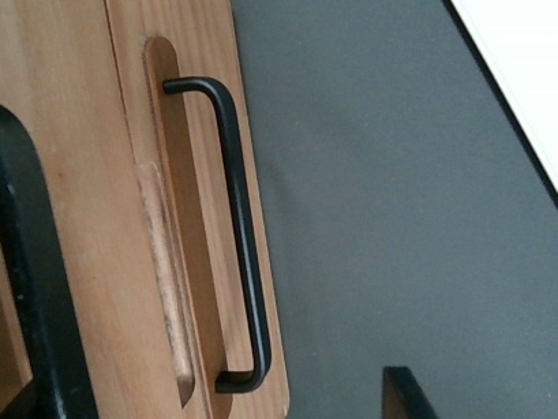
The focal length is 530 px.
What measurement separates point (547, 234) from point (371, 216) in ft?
0.381

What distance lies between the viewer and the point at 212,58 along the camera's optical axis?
1.064 ft

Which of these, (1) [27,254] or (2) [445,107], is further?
(2) [445,107]

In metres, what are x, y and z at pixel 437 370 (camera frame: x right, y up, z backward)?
(0.119, -0.121, -0.403)

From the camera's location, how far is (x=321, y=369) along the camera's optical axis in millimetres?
430

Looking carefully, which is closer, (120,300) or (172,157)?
(120,300)

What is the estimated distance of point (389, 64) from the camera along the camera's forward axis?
0.357 meters

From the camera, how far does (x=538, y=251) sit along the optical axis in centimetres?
36.3

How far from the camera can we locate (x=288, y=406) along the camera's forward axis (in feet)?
1.432

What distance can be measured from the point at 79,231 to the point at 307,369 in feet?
0.951

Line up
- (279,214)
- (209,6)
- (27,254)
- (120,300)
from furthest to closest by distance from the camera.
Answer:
(279,214), (209,6), (120,300), (27,254)

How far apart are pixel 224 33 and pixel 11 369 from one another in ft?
0.874

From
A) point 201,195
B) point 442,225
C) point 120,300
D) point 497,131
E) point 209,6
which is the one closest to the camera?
point 120,300

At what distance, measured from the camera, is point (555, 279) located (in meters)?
0.364

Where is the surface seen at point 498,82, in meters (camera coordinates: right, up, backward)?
(0.141, 0.082, -0.341)

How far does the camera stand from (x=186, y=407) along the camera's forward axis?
0.259m

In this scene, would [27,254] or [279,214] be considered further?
[279,214]

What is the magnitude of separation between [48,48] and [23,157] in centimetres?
7.8

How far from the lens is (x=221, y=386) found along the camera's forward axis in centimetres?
29.1

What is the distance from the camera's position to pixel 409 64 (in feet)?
1.160

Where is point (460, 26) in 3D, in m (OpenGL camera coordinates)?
(0.117, 0.118, -0.341)

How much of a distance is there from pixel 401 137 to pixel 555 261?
0.434 feet
